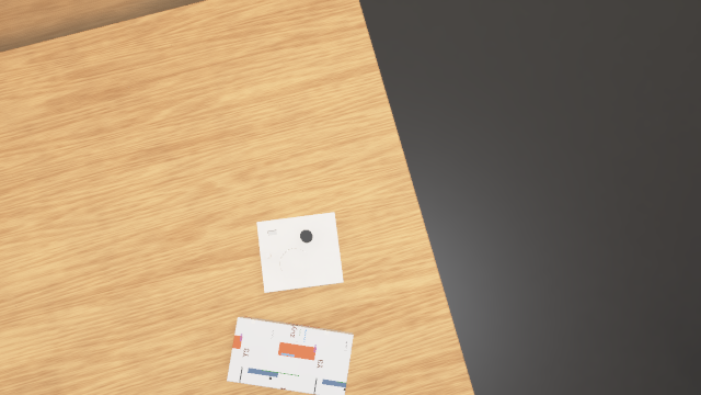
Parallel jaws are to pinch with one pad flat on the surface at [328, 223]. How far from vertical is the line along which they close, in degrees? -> 0
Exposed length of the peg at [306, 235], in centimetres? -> 2.2
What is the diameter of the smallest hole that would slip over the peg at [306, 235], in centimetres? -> 2.0
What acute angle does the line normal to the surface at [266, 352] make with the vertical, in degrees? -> 0
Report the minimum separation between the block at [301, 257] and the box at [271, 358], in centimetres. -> 4.4
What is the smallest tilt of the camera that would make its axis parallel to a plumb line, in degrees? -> 9
